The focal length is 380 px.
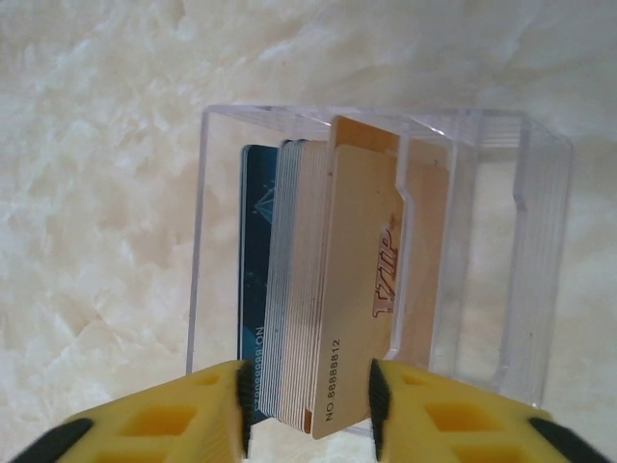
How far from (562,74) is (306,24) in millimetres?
113

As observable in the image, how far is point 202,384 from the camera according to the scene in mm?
77

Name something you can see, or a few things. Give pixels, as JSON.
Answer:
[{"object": "gold VIP card", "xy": [362, 289]}]

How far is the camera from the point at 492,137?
0.149 meters

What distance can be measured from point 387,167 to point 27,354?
315 millimetres

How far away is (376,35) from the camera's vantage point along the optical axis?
0.167m

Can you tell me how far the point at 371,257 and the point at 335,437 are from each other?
0.382ft

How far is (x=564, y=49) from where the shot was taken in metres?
0.138

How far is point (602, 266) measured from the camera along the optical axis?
0.135 meters

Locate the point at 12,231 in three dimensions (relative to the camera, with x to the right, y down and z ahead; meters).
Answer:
(-0.230, -0.004, 0.291)

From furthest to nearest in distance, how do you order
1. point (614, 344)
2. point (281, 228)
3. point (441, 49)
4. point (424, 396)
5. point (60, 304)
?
1. point (60, 304)
2. point (441, 49)
3. point (614, 344)
4. point (281, 228)
5. point (424, 396)

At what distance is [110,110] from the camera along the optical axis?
0.790 feet

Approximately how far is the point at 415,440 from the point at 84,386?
0.271 meters

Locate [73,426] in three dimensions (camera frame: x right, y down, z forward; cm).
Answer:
(-3.9, 3.1, 6.1)

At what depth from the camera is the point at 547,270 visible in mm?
142

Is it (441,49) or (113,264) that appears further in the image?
(113,264)

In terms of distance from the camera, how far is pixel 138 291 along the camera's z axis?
0.234 meters

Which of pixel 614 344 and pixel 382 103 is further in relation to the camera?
pixel 382 103
